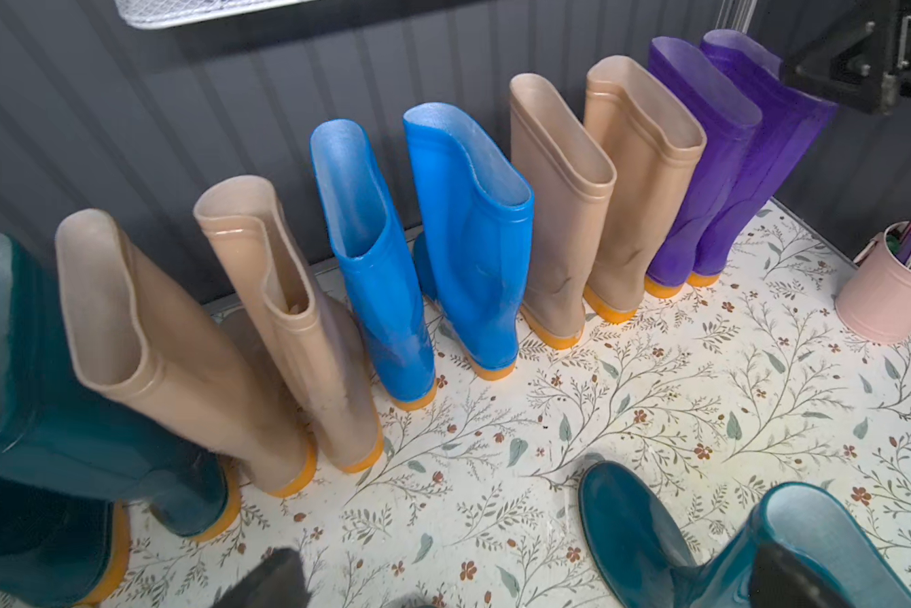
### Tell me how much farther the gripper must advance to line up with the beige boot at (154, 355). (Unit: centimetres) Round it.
17cm

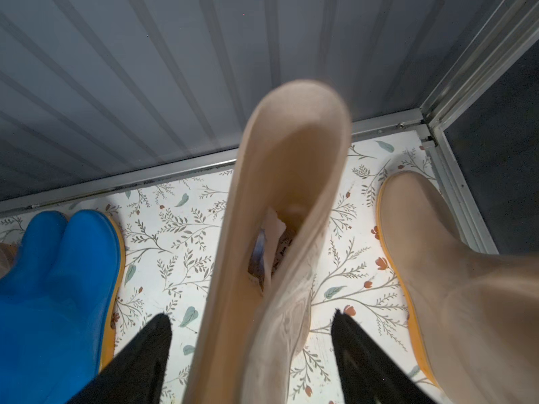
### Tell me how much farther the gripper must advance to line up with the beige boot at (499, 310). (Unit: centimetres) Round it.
5cm

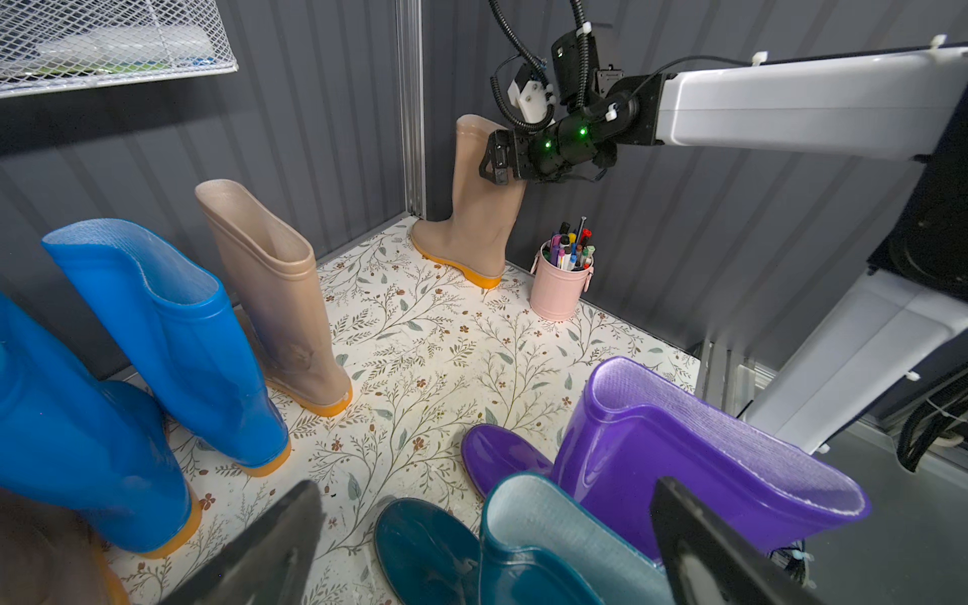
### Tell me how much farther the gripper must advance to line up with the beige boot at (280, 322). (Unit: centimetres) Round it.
24cm

